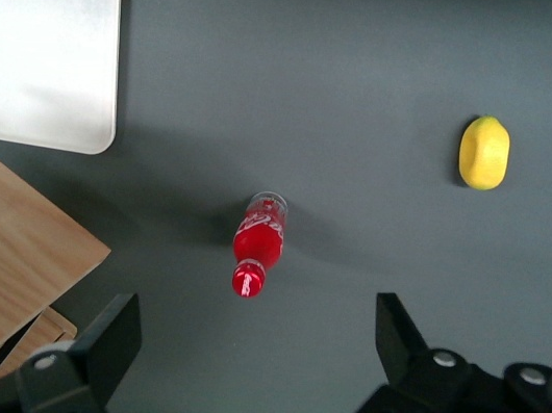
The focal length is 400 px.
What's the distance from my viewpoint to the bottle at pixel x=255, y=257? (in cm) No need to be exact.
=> 38
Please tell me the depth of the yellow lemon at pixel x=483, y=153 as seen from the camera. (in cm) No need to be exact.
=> 45
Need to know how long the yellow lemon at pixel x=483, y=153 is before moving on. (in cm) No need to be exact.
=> 9
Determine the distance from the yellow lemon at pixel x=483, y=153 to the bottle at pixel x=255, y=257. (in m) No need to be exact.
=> 0.28
